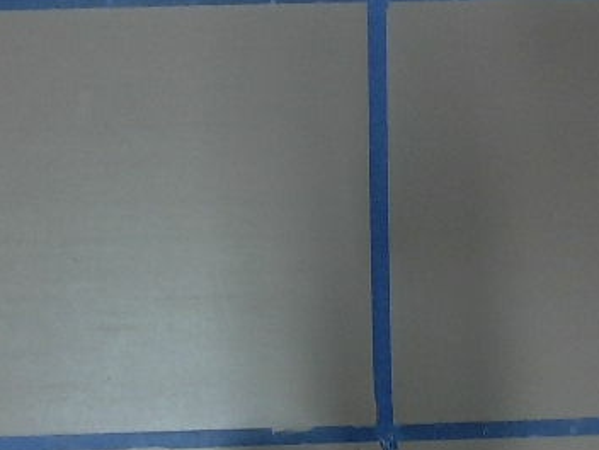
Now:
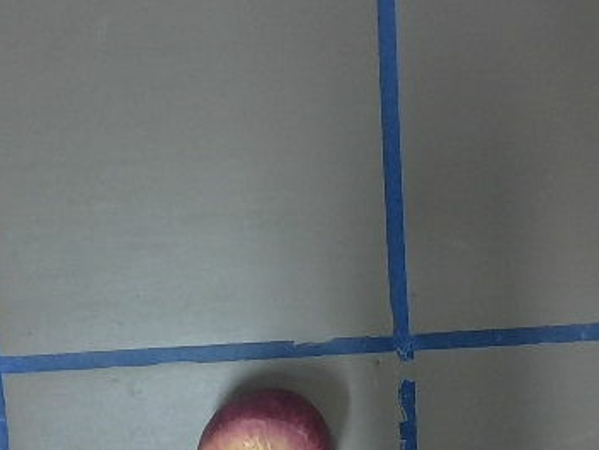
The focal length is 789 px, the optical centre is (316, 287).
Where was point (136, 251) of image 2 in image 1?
[110, 331]
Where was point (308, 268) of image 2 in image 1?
[289, 353]
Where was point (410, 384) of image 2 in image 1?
out of view
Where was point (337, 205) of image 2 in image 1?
[321, 289]
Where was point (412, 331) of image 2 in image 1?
[396, 421]
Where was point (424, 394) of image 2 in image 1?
out of view
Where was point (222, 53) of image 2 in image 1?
[206, 130]
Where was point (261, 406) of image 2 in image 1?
out of view
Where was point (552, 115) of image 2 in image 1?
[544, 204]
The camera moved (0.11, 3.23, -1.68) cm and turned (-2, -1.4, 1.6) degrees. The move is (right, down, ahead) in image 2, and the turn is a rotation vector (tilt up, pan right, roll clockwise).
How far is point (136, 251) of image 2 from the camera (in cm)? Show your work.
In image 1: (110, 331)
Lens distortion: small
Corrected for the turn = (110, 331) rotated by (2, 1.4, -1.6) degrees = (132, 309)
Shift in y = 309 - 251 = 58 px
Pixels from centre = 309 - 287 = 22 px
Depth = (focal length × move down - pixels from centre × move ahead) / shift = (789 × 3.23 - 22 × (-1.68)) / 58 = (2548.47 - (-36.96)) / 58 = 2585.43 / 58 = 44.6 cm
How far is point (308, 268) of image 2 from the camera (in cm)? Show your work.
In image 1: (289, 353)
Lens distortion: small
Corrected for the turn = (289, 353) rotated by (2, 1.4, -1.6) degrees = (310, 326)
Shift in y = 326 - 268 = 58 px
Pixels from centre = 326 - 287 = 39 px
Depth = (focal length × move down - pixels from centre × move ahead) / shift = (789 × 3.23 - 39 × (-1.68)) / 58 = (2548.47 - (-65.52)) / 58 = 2613.99 / 58 = 45.1 cm
